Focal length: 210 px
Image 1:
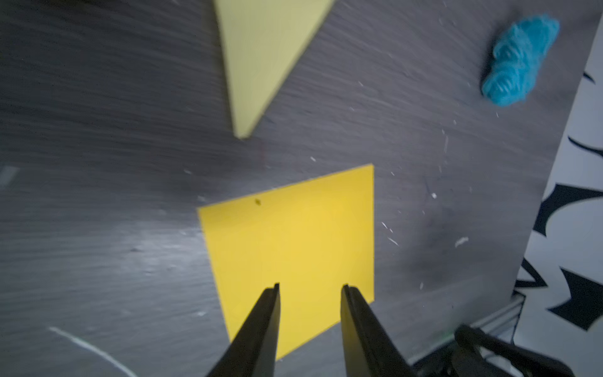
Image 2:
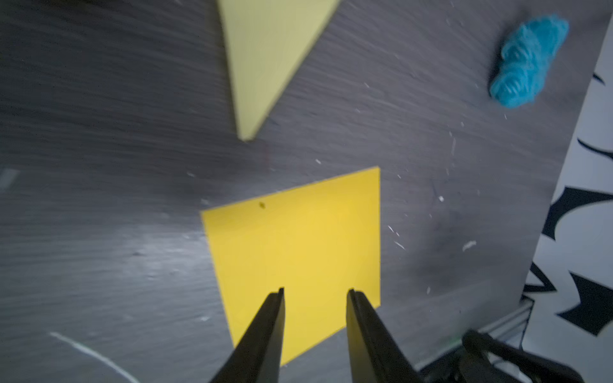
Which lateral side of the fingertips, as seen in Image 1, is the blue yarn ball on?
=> right
